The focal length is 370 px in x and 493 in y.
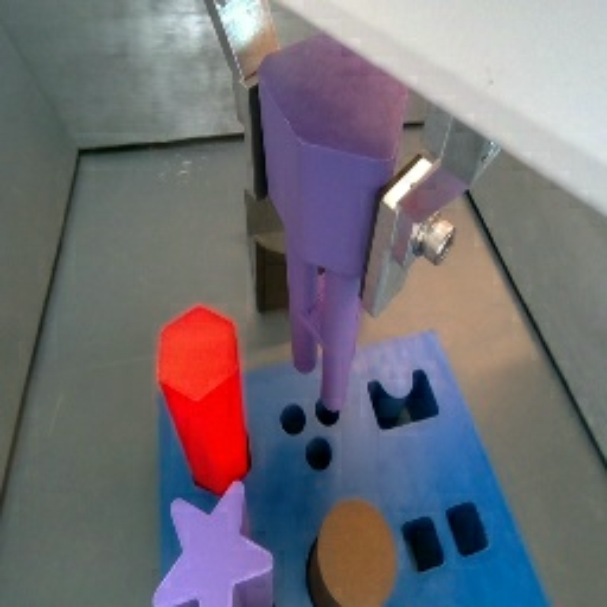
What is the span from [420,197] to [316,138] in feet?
0.12

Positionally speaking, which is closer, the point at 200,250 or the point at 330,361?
the point at 330,361

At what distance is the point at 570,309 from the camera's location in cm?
36.7

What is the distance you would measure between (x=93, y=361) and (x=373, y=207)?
0.31 meters

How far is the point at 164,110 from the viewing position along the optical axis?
488 mm

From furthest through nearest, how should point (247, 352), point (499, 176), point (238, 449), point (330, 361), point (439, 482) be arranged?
1. point (499, 176)
2. point (247, 352)
3. point (439, 482)
4. point (238, 449)
5. point (330, 361)

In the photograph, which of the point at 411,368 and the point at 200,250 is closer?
the point at 411,368

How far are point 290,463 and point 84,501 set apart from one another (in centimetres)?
16.6

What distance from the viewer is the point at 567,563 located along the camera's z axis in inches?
11.15

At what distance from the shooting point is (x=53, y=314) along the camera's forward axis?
1.194 feet

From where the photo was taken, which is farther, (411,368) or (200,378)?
(411,368)

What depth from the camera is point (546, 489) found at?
1.014 feet

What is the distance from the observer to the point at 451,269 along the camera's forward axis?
42.2cm

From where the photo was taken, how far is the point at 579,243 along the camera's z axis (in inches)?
14.90

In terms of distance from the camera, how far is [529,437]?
1.084ft

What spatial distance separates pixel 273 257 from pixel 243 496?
0.686 feet

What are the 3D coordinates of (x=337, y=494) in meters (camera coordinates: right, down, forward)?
(0.028, 0.096, 0.250)

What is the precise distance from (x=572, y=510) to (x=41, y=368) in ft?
1.54

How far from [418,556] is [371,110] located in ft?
0.79

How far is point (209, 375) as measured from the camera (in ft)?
0.57

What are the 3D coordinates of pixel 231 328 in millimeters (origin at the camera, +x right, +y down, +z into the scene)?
(-33, 8, 186)

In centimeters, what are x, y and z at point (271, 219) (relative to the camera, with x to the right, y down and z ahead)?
(-2.8, -7.4, 42.1)

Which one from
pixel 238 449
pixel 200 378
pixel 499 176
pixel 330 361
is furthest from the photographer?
pixel 499 176
